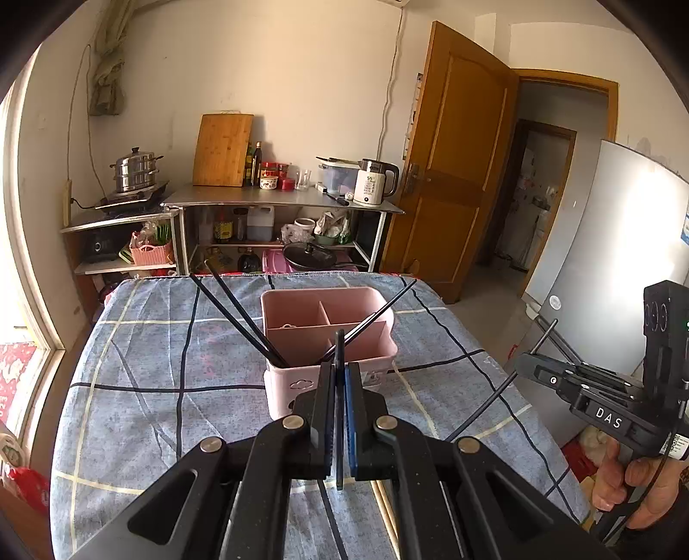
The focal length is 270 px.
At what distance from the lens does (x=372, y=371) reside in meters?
0.300

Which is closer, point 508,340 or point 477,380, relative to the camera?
point 477,380

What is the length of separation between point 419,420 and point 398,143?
1751 mm

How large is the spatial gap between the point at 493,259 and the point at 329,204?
2843 millimetres

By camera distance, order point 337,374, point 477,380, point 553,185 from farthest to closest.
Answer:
point 553,185, point 477,380, point 337,374

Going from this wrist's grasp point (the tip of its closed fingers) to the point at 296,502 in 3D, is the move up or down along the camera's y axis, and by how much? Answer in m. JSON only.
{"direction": "down", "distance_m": 0.184}

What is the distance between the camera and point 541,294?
7.395 feet

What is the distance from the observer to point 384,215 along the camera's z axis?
4.351 feet

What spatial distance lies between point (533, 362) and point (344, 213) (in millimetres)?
1527

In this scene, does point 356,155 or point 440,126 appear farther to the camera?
point 356,155

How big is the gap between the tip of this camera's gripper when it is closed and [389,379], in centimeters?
29.4

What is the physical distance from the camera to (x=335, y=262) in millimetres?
1437

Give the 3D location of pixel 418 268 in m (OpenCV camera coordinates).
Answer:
(0.525, -0.224, 1.747)

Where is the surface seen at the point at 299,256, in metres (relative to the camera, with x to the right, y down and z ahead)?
(-0.227, -0.243, 1.398)

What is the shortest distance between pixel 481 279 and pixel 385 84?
2.245 meters

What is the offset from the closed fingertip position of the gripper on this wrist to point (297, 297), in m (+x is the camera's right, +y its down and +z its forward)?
(-0.053, -0.040, 0.190)

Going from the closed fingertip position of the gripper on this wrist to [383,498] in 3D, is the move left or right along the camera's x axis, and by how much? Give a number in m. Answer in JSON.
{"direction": "right", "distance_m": 0.049}

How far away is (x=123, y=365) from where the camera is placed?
30.4 centimetres

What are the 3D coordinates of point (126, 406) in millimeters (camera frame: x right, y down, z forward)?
(-298, 145, 254)

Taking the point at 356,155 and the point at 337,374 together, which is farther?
the point at 356,155

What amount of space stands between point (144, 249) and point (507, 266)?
4.031 metres

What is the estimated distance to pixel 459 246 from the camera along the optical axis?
1.747m

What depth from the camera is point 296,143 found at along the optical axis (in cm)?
137.4

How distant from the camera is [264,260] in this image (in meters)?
1.483

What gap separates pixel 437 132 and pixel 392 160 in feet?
1.461

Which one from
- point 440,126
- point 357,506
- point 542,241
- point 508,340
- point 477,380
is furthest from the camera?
point 542,241

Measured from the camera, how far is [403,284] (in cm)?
65.9
